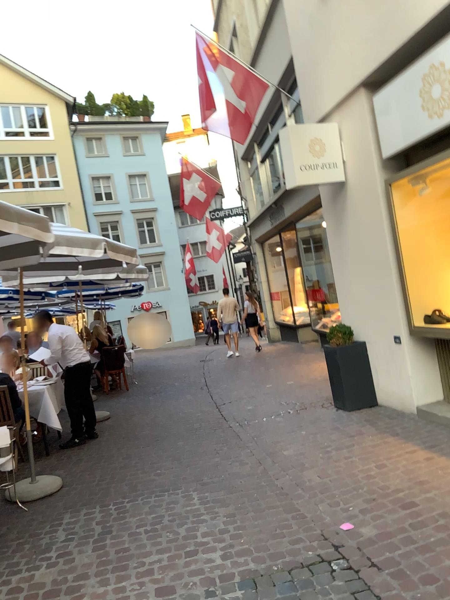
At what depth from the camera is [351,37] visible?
4.76m

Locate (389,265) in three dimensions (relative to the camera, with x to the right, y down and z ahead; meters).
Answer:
(1.52, -0.26, 4.61)

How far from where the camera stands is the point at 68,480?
4.44m

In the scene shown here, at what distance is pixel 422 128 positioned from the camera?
3.89 meters

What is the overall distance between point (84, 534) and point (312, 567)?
1559 millimetres

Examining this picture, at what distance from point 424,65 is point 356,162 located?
4.19 ft

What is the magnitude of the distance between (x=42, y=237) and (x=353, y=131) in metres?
3.58

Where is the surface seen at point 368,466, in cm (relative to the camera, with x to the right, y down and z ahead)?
(107, 128, 371)

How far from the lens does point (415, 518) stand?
9.37ft

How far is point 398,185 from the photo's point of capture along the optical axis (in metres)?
4.61

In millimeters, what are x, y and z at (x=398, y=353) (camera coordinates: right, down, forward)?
(1636, 566, 4699)

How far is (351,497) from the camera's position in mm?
3270

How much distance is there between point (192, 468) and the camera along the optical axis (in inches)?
168

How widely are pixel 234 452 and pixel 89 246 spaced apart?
2242 mm

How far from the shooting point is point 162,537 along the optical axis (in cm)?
310

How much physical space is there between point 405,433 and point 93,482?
269 cm

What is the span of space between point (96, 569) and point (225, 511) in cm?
91

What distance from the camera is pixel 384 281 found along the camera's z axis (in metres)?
4.73
